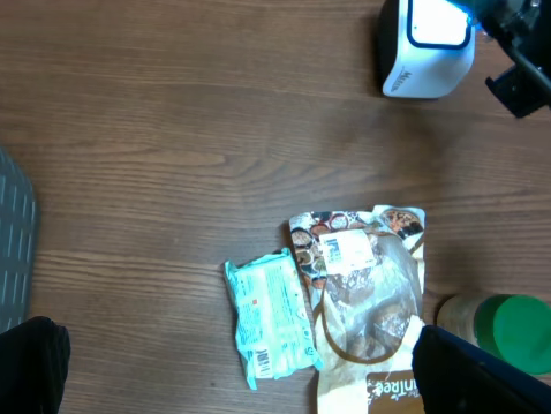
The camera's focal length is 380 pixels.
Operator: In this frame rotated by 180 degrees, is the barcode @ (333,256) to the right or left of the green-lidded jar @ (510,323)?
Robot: Right
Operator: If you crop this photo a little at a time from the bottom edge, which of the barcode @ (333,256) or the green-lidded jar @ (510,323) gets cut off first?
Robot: The green-lidded jar
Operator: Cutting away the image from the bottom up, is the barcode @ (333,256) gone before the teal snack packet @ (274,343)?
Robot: No
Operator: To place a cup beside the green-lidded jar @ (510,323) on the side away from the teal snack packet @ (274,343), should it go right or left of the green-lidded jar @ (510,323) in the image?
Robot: Right
